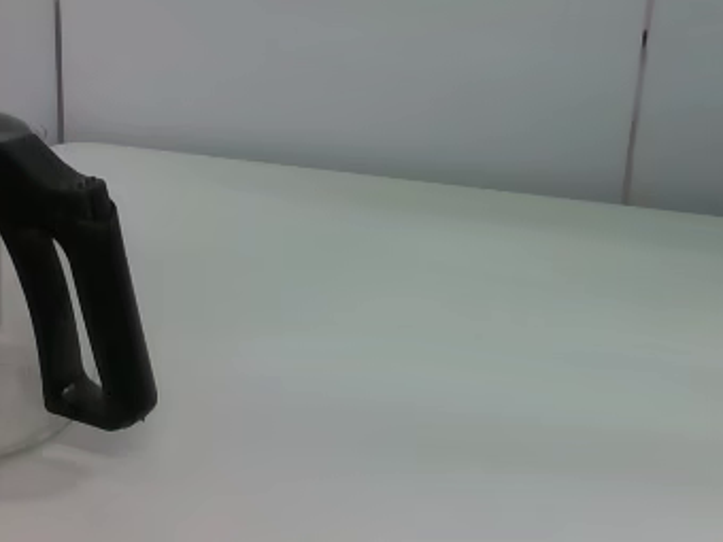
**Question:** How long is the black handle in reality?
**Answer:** 11.0 cm

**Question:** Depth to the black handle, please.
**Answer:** 44.6 cm

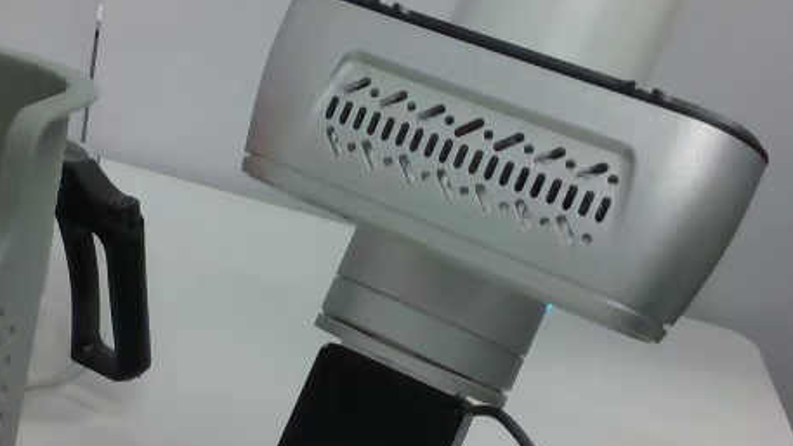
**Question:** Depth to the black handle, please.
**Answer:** 50.1 cm

